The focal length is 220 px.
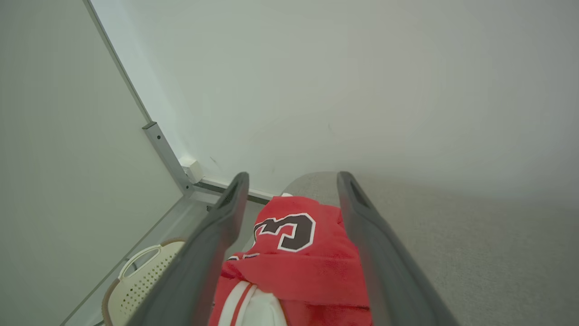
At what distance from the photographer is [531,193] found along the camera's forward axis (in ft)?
1.404

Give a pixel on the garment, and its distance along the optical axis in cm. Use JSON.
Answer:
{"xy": [303, 253], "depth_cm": 17.9}

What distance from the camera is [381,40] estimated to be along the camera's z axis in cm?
39.1

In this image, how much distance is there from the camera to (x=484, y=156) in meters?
0.428

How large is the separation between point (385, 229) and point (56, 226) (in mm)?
748

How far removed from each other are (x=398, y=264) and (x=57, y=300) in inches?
32.59

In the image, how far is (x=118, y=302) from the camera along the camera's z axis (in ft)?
1.831

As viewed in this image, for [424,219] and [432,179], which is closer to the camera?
[424,219]

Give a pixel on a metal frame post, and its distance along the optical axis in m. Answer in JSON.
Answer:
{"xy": [165, 154], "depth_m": 0.750}

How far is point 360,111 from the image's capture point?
47.6cm

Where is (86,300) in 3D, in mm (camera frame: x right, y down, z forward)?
(-574, 363, 588)

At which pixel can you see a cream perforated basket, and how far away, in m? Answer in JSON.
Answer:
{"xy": [144, 276], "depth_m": 0.606}

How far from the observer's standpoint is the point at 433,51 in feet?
1.214

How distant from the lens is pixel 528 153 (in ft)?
1.289

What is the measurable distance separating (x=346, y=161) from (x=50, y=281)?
800 millimetres

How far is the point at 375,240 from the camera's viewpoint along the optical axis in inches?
2.93

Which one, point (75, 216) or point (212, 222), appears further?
point (75, 216)

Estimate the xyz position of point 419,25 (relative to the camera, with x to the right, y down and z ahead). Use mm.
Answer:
(219, -249, 358)

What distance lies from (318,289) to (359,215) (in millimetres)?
113

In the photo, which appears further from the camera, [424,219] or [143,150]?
[143,150]
